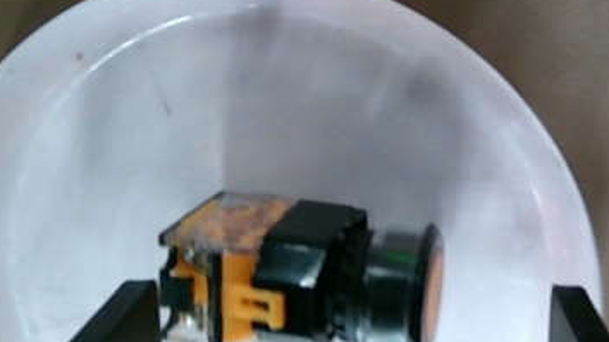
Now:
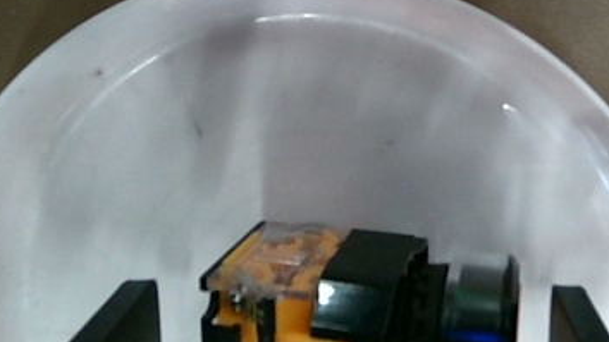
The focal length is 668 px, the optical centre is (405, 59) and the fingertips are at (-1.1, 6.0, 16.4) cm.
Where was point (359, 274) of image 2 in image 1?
[297, 236]
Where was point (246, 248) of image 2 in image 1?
[204, 212]
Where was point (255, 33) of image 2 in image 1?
[220, 24]
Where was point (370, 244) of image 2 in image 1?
[311, 212]
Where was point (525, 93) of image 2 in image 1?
[455, 86]
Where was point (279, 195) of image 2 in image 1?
[237, 167]
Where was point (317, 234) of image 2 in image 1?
[269, 203]
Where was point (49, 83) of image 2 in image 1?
[35, 64]
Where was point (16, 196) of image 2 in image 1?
[5, 164]
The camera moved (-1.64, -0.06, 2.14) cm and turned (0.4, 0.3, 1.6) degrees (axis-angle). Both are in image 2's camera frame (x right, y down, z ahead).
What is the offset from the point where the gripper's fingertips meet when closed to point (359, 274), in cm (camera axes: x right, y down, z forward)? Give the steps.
Same point in image 1: (297, 236)
Lens distortion: small
Without the rotation = (297, 236) rotated by (-0.4, -0.3, -1.6) degrees = (298, 244)
Disparity in x = 298 - 359 = -61 px
Pixels from centre = 298 - 405 = -107 px
Depth = (focal length · move right - pixels from centre · move ahead) / disparity = (668 · (-1.64) - (-107) · 2.14) / (-61) = (-1095.52 - (-228.98)) / (-61) = -866.54 / (-61) = 14.2 cm
Right of the camera = (x - centre x) · depth / focal length = (359 - 405) · 14.2 / 668 = -1.0 cm
Down from the camera = (y - centre y) · depth / focal length = (274 - 59) · 14.2 / 668 = 4.6 cm
Offset = (right, down, depth) - fingertips = (-1.0, 4.6, 14.2) - (-1.1, 6.0, 16.4) = (0.1, -1.4, -2.2) cm
Between the fingers? maybe
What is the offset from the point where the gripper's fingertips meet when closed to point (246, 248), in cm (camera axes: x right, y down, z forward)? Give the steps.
Same point in image 1: (204, 212)
Lens distortion: small
Without the rotation = (204, 212) rotated by (-0.4, -0.3, -1.6) degrees = (204, 223)
Disparity in x = 204 - 246 = -42 px
Pixels from centre = 204 - 405 = -201 px
Depth = (focal length · move right - pixels from centre · move ahead) / disparity = (668 · (-1.64) - (-201) · 2.14) / (-42) = (-1095.52 - (-430.14)) / (-42) = -665.38 / (-42) = 15.8 cm
Right of the camera = (x - centre x) · depth / focal length = (246 - 405) · 15.8 / 668 = -3.8 cm
Down from the camera = (y - centre y) · depth / focal length = (248 - 59) · 15.8 / 668 = 4.5 cm
Offset = (right, down, depth) - fingertips = (-3.8, 4.5, 15.8) - (-1.1, 6.0, 16.4) = (-2.7, -1.5, -0.6) cm
Between the fingers? maybe
